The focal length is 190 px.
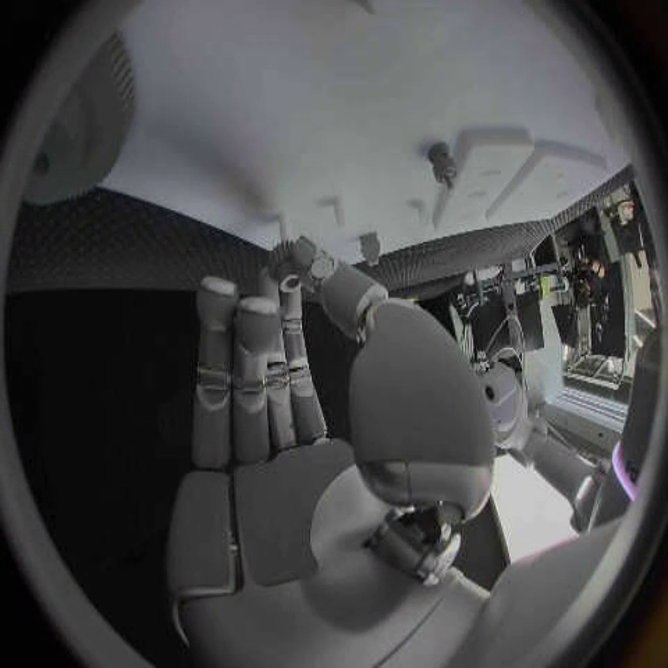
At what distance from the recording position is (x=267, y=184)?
92 mm

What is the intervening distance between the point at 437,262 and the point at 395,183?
1.003 ft

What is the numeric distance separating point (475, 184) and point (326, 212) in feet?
0.379

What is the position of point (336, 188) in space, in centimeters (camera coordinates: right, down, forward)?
(0.5, -7.6, 10.8)

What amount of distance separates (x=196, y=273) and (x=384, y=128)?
0.198 m

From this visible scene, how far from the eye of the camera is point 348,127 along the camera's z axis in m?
0.066

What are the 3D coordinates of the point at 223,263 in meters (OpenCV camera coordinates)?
(-0.108, -0.059, 0.172)

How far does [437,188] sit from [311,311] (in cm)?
104.8

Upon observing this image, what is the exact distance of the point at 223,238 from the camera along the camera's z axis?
5.18 inches

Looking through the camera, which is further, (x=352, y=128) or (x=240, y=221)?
(x=240, y=221)

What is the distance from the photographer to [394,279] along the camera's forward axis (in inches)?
17.57

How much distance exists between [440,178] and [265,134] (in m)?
0.093

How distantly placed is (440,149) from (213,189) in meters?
0.128

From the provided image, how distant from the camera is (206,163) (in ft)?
0.209

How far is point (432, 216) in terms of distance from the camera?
155mm

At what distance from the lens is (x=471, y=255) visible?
31.8cm

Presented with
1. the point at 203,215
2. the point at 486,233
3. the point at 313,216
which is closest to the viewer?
the point at 203,215

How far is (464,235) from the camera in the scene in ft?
0.704

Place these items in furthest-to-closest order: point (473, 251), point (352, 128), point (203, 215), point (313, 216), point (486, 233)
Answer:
point (473, 251) → point (486, 233) → point (313, 216) → point (203, 215) → point (352, 128)

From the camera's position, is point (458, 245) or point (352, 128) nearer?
point (352, 128)

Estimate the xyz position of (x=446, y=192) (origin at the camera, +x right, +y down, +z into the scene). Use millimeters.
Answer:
(90, -87, 112)

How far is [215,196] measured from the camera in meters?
0.086

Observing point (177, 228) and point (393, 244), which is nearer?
point (177, 228)
